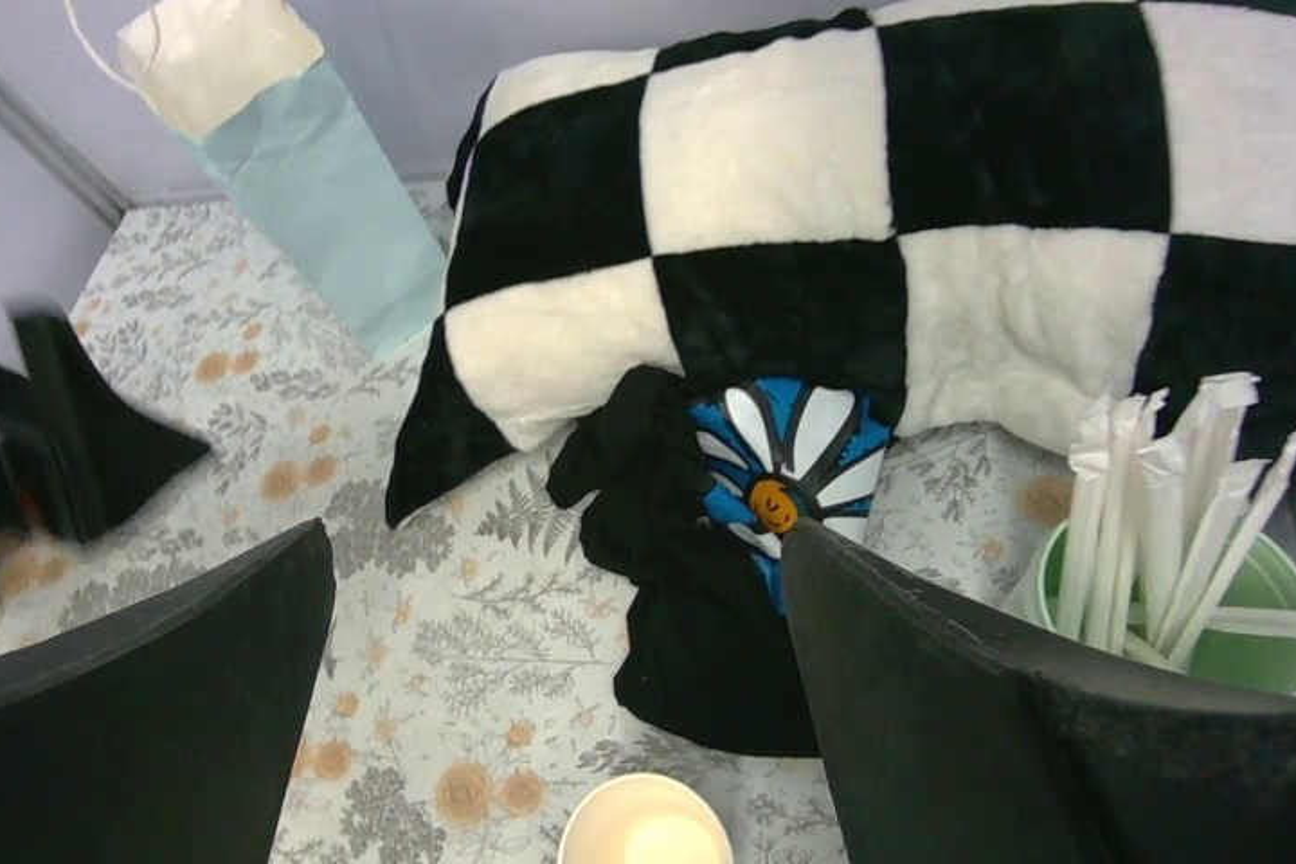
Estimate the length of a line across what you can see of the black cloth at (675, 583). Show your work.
Physical size ≈ 23.6 cm
Edges: (613, 395), (731, 751)
Size in the image = sqrt((731 - 613)^2 + (751 - 395)^2) = 375 px
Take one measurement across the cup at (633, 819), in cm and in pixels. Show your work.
Physical size ≈ 7.5 cm
Edges: (571, 819), (717, 819)
Size in the image = 717 - 571 = 146 px
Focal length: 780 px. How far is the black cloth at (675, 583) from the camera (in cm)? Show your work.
Distance = focal length * physical size / size in the image = 780 * 23.6 / 375 = 49.1 cm
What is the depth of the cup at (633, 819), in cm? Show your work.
Distance = focal length * physical size / size in the image = 780 * 7.5 / 146 = 40.1 cm
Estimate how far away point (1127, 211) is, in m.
0.417
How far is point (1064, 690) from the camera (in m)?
0.069
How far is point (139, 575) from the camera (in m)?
0.689
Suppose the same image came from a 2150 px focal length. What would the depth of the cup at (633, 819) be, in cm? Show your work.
Distance = focal length * physical size / size in the image = 2150 * 7.5 / 146 = 110.4 cm
